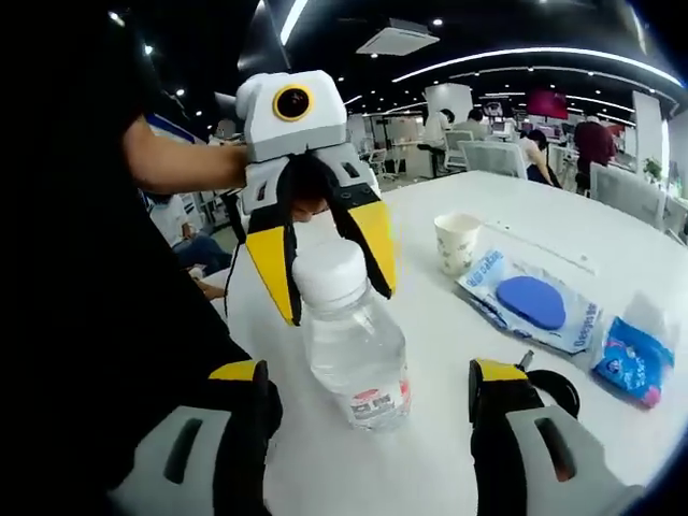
In this picture, how far from the camera is the paper cup seen at (457, 242) in cm? No need to be exact. Leave out the unit. 32
In this picture, how far from the camera is point (286, 227) in cm? No need to be exact. Leave out the unit. 11
In this picture, how far from the camera is point (277, 113) in cm? No need to be exact. Leave out the unit. 12
In this picture, how far from the camera is point (373, 259) in cm? No need to be exact. Leave out the unit. 10
In this picture, how far from the camera is point (354, 395) in cm? No need to be exact. Leave out the unit. 11
In this picture, how far from the camera is point (361, 442) in cm? No need to be exact. Leave out the unit. 17
